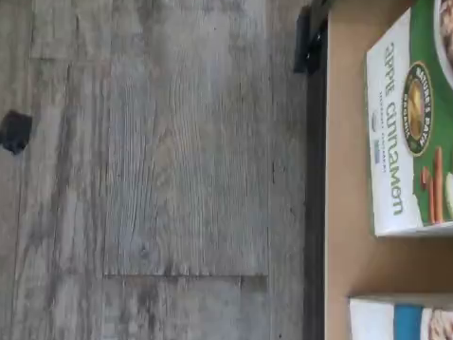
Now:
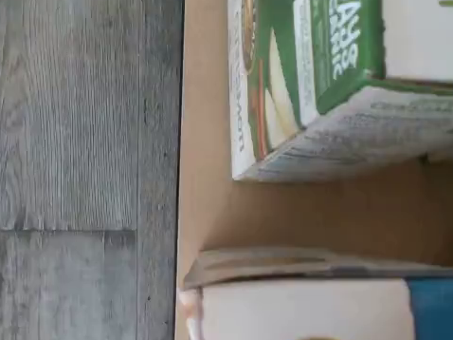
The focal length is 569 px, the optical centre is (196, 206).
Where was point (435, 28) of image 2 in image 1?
out of view
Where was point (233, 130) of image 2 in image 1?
[380, 194]
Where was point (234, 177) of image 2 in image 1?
[378, 233]
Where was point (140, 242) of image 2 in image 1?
[271, 286]
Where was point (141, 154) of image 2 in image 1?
[270, 209]
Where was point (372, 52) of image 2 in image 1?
out of view
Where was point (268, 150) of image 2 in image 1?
[447, 219]
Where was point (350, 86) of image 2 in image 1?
out of view
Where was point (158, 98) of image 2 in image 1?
[284, 161]
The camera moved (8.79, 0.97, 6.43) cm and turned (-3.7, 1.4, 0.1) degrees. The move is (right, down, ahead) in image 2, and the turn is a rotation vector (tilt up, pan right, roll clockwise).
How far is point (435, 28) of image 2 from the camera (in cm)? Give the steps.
In image 1: out of view, so can't triangulate
Estimated depth ≈ 12.3 cm
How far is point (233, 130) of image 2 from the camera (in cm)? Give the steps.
In image 1: (380, 194)
Lens distortion: small
Without the rotation = (380, 194) rotated by (3.7, -1.4, -0.1) degrees = (365, 157)
Shift in x = 365 - 233 = 132 px
Pixels from centre = 365 - 196 = 169 px
Depth = (focal length · move right - pixels from centre · move ahead) / shift = (569 · 8.79 - 169 · 6.43) / 132 = (5001.51 - 1086.67) / 132 = 3914.84 / 132 = 29.7 cm
